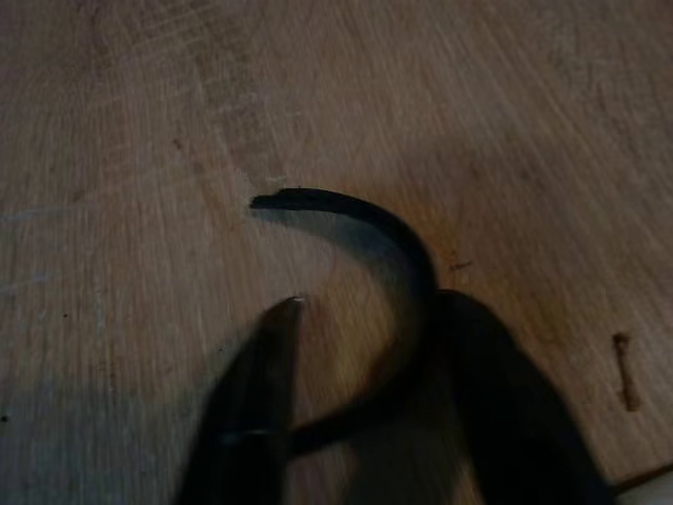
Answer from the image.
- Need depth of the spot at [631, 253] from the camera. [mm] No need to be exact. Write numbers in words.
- one hundred ten millimetres
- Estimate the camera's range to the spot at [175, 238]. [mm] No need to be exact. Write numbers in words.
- one hundred thirty-three millimetres
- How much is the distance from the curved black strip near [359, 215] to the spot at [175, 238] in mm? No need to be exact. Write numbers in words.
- fifty-nine millimetres
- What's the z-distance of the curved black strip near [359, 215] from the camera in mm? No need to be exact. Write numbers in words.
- one hundred seventeen millimetres
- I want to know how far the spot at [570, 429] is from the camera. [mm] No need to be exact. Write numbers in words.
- seventy millimetres
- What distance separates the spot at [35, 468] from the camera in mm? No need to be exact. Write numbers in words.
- one hundred twelve millimetres
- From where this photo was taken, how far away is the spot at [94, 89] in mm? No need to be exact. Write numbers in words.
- one hundred sixty-six millimetres
